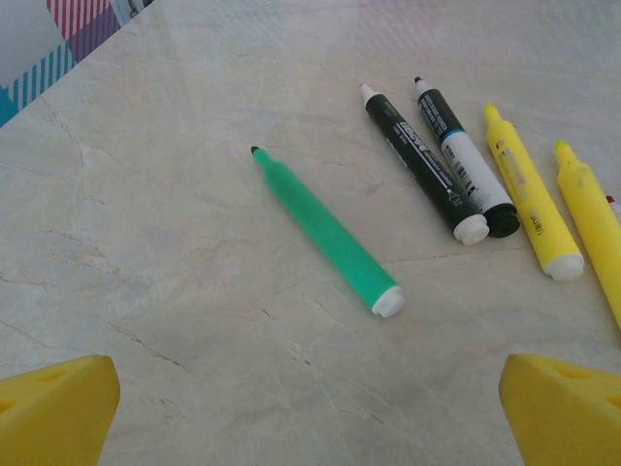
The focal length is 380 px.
Question: How far off is the pens located at [325, 233] from whoever took this picture in centimeters?
Answer: In this image, the depth of the pens located at [325, 233] is roughly 17.4 centimeters.

Question: how far away is the spot at [302, 158] from the camera in this shot
Measure in centimeters.
Answer: As far as I can tell, the spot at [302, 158] is 22.4 centimeters from the camera.

Question: Tell me how far it is between the pens located at [325, 233] and the spot at [516, 77]. Measure in centimeters.
Answer: The straight-line distance between the pens located at [325, 233] and the spot at [516, 77] is 20.3 centimeters.

Question: Estimate how far from the lens the spot at [563, 20] is. Measure in centimeters.
Answer: The camera depth at the spot at [563, 20] is 31.7 centimeters.

Question: How far from the spot at [470, 329] is the spot at [302, 158] in centimeters?
Answer: The 3D distance between the spot at [302, 158] and the spot at [470, 329] comes to 12.9 centimeters.

